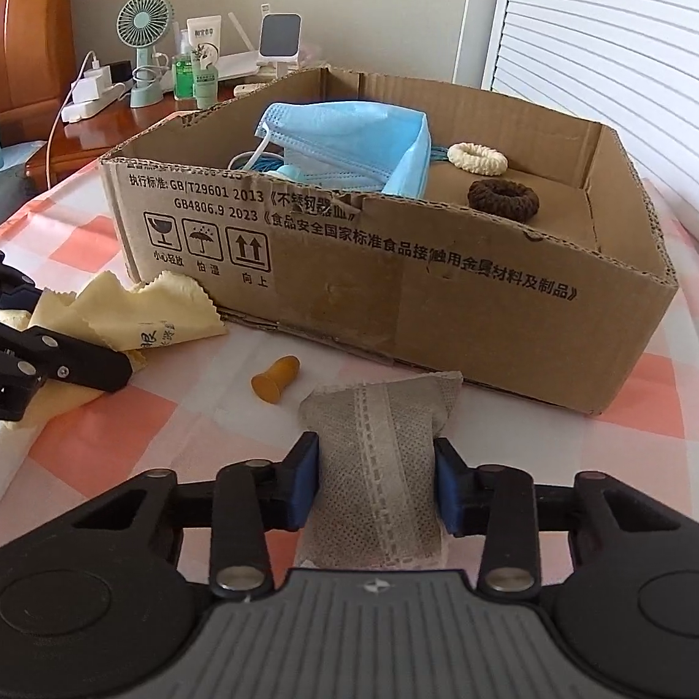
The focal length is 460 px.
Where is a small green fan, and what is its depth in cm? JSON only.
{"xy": [144, 30], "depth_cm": 58.1}
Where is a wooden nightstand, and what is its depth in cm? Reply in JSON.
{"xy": [86, 135], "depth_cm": 56.9}
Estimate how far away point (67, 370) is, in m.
0.14
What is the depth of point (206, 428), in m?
0.17
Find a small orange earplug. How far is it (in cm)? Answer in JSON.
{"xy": [274, 381], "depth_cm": 18.4}
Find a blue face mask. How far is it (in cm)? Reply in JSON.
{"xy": [343, 150], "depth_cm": 25.5}
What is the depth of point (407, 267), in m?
0.17
